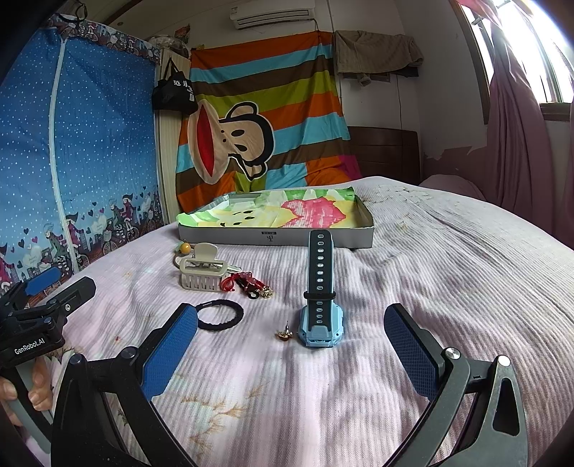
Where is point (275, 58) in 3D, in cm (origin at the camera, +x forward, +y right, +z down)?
(137.4, -10.5, -155.0)

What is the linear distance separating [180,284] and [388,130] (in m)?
1.856

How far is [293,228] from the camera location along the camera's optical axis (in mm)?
327

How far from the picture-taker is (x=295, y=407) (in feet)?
0.389

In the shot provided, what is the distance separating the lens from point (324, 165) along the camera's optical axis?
1.450 metres

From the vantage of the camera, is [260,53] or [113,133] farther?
[260,53]

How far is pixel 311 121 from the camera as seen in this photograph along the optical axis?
1454mm

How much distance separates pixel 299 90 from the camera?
4.782 ft

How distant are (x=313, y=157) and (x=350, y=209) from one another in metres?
1.121

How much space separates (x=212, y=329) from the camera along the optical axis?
18.9 centimetres

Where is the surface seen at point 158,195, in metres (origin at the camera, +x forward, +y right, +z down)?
(1.189, -0.812, -0.290)

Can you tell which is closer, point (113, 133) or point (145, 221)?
point (113, 133)

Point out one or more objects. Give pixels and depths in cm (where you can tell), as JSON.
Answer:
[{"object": "blue watch", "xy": [320, 316], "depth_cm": 16.5}, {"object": "shallow grey box", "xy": [275, 237], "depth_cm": 34.0}, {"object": "pink ribbed bedspread", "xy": [413, 259], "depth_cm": 24.4}, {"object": "red beaded string", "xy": [244, 283]}, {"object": "black hair tie", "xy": [219, 313]}, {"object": "cord", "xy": [186, 246]}]

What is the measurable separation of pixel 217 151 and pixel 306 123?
0.676 meters

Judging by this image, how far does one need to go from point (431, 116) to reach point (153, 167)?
6.622 feet

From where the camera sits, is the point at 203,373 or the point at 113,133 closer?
the point at 203,373

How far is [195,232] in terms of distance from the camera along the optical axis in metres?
0.360

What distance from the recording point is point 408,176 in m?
1.583
